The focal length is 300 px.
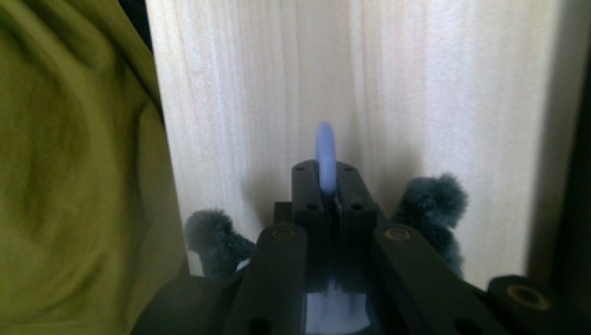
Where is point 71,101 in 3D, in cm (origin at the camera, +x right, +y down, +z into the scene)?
(-14.4, -4.2, 19.4)

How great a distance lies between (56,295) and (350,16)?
0.269m

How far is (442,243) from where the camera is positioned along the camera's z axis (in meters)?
0.087

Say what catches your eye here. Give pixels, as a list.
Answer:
- thin pale-blue ring (325, 143)

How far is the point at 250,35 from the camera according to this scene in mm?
117

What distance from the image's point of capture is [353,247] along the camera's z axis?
0.077 metres

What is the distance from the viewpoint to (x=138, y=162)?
19.8cm

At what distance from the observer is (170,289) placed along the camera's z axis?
0.191 feet

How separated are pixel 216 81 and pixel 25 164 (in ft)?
0.473

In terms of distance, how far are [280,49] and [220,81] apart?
2.8 centimetres

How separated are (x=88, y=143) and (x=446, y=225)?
207mm

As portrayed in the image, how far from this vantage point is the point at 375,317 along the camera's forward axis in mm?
71

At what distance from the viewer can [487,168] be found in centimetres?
11.0

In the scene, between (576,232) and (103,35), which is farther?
(103,35)

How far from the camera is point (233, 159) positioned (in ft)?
0.434

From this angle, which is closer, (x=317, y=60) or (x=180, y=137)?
(x=317, y=60)

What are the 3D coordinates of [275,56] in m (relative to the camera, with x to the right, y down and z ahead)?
(-0.008, -0.043, 0.117)

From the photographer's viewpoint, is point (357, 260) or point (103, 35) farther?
point (103, 35)
